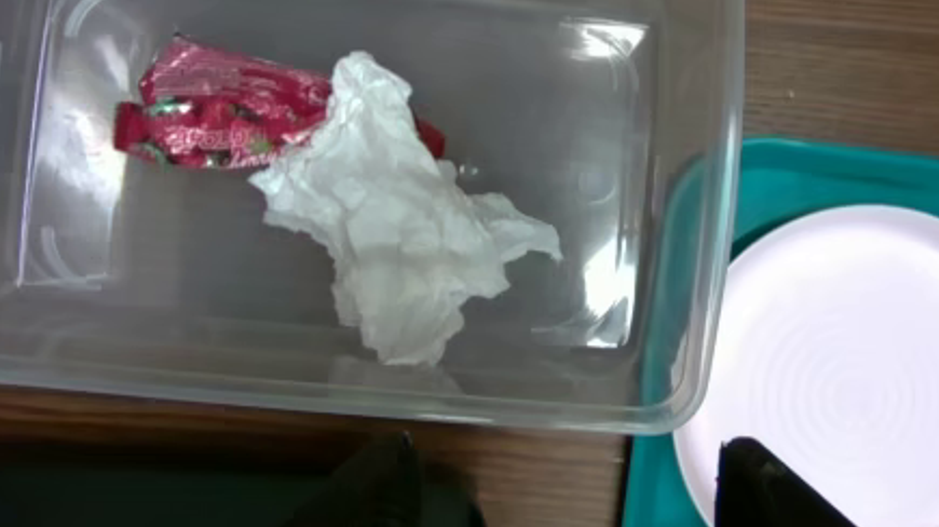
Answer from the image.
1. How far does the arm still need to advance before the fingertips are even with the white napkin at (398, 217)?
0.19 m
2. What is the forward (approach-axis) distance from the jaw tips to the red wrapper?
0.21 m
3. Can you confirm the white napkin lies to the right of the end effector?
no
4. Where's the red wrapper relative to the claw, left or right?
left
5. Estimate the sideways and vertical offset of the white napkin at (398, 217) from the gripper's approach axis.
left 0.07 m / down 0.06 m
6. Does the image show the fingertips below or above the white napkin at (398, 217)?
below
